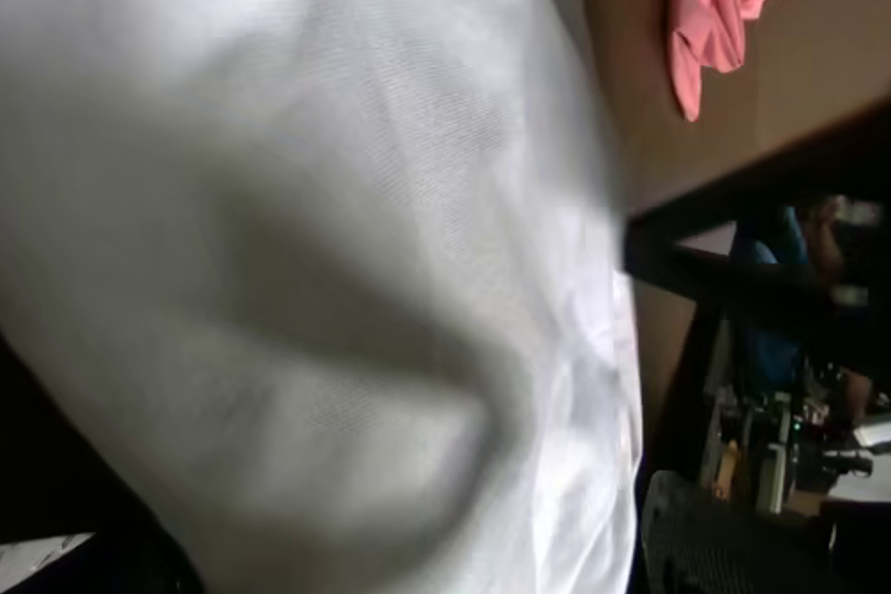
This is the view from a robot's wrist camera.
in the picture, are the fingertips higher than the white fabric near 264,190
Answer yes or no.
No.

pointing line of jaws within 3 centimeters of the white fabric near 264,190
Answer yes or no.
No.

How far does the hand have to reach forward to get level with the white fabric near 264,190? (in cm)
2.8

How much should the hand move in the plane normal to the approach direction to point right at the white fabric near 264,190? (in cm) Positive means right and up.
[-2.6, 4.5]

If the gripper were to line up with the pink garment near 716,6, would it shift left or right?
right

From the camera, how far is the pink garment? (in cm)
32.5

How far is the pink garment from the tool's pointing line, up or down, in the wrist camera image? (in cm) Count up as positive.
8.0

